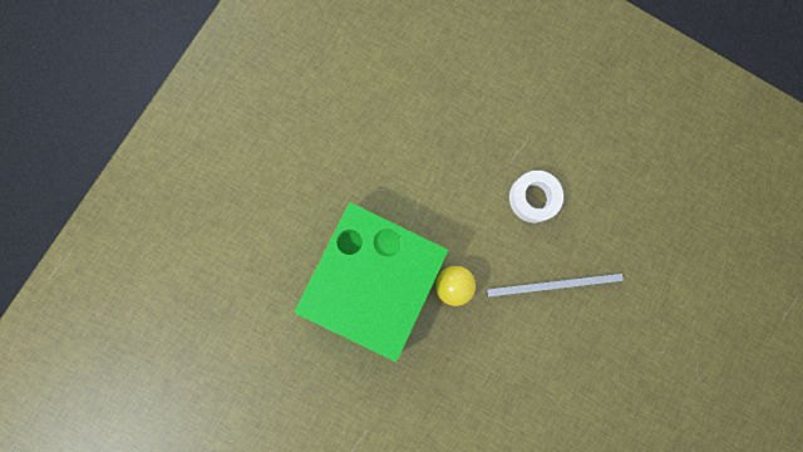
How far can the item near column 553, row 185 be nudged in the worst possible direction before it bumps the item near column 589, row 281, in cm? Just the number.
6.9
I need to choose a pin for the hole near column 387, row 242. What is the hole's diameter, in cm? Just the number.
2.9
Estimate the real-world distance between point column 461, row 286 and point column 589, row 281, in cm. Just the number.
15.9
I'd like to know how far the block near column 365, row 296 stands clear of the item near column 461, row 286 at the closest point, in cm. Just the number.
0.5
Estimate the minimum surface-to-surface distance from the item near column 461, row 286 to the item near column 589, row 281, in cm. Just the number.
2.1
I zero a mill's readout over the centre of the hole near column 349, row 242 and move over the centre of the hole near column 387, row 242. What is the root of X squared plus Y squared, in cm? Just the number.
3.9
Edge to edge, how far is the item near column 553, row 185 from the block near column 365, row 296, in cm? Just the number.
9.9
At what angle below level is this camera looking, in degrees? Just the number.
81
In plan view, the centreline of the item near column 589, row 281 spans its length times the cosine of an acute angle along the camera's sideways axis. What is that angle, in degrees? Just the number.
7
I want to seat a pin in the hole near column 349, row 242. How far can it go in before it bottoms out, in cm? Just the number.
2.0
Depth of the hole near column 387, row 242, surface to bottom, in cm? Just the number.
0.7
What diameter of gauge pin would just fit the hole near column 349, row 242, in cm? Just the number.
2.6
